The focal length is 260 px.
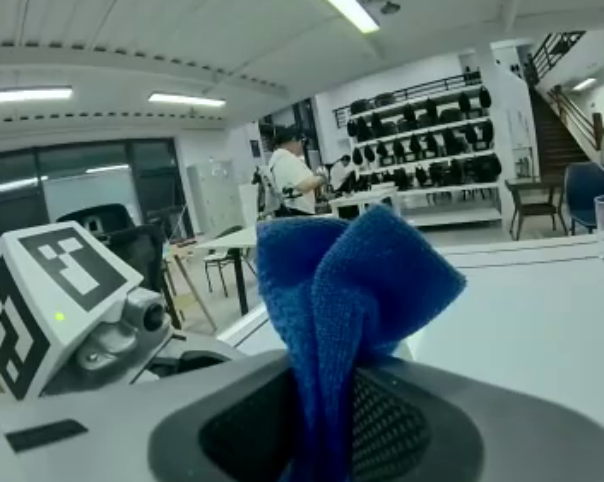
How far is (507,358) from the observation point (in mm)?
205

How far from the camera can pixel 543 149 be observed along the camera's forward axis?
4681 mm

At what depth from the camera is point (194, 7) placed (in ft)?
6.002

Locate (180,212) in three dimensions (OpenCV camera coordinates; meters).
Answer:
(-2.400, -0.534, 4.875)

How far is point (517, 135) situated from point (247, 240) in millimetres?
5787

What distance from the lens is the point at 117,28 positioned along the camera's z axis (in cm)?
176.0

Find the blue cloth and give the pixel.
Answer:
(341, 291)

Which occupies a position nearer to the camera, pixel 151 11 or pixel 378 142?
pixel 151 11

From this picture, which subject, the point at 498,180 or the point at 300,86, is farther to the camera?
the point at 300,86

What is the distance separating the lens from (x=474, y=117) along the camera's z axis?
264.9 centimetres

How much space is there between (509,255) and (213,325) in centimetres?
229.8

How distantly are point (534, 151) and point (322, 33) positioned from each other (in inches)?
183.89

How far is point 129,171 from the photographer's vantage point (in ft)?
14.533

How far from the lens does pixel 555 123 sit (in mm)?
4514

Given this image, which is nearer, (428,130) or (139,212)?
(428,130)

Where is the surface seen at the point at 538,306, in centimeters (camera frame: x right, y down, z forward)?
(29.8, 9.0, 24.9)

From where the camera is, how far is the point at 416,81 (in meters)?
6.313

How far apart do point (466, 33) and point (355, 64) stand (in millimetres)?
1776
